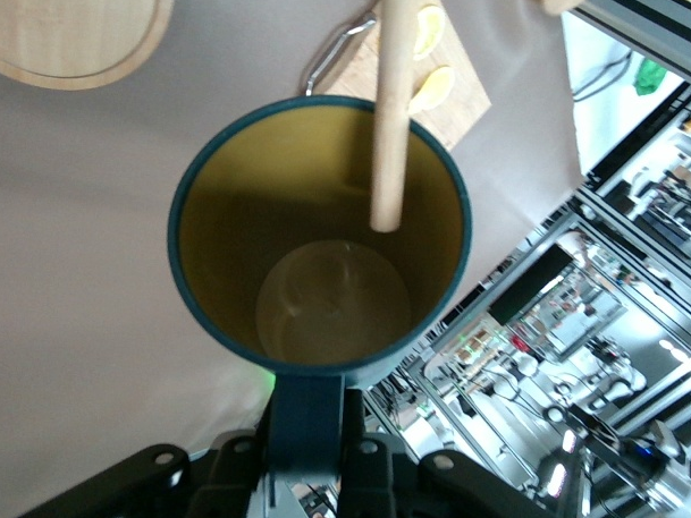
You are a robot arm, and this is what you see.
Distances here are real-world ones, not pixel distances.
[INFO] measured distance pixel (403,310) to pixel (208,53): 29.6 cm
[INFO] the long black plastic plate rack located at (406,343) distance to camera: Not in view
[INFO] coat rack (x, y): Coat rack not found
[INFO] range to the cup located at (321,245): 19.7 cm
